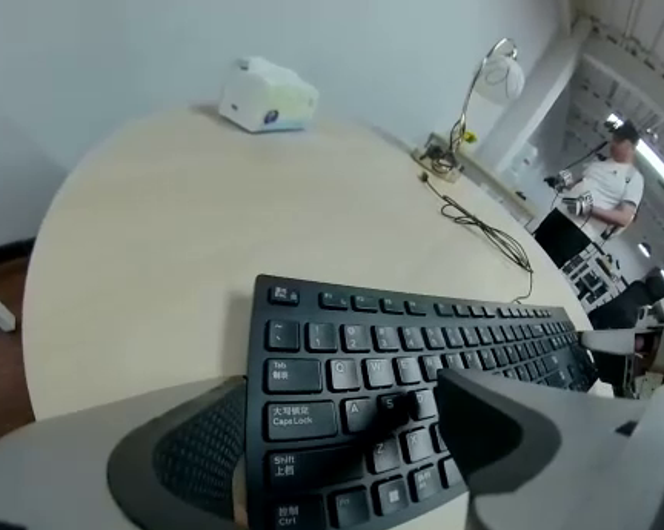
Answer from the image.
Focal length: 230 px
Is the spot at column 331, row 240 further away from the camera than the spot at column 254, row 441? (Y/N)
Y
What's the range from the camera to the spot at column 282, row 231 in mm? Reply in plain English.
Estimated at 183 millimeters.
Depth to the spot at column 431, row 72, please. Give it in mm. Reply in plain English.
I'd estimate 1105 millimeters.
At what distance from the camera does the spot at column 383, row 117 appear in mm? Reply in plain English.
It's about 1249 millimeters away.
What distance is the spot at column 424, row 284 from the camera at in mm? Reply in plain English.
The spot at column 424, row 284 sits about 204 millimeters away.
From where this photo was taken, how far away is the spot at column 211, row 371 in mm? Reply in plain English.
Somewhere near 99 millimeters.
